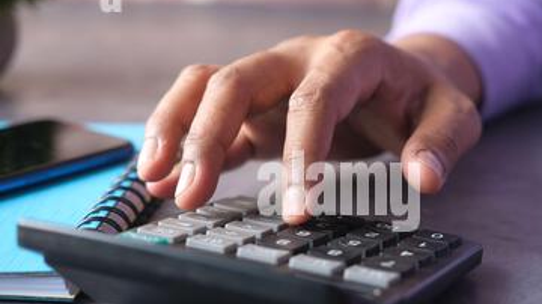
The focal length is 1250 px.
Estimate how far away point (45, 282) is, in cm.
40.8
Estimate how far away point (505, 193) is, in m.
0.53
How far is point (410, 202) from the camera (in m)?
0.51
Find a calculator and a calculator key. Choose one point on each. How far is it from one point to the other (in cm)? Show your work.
Calculator: at (267, 273), depth ≈ 35.0 cm
Calculator key: at (316, 265), depth ≈ 37.9 cm
Difference in the image plane ≈ 1.3 cm
Depth difference = 37.9 − 35.0 = 2.9 cm
Straight-line distance = √(difference in the image plane² + depth difference²) = √(1.3² + 2.9²) = 3.2 cm
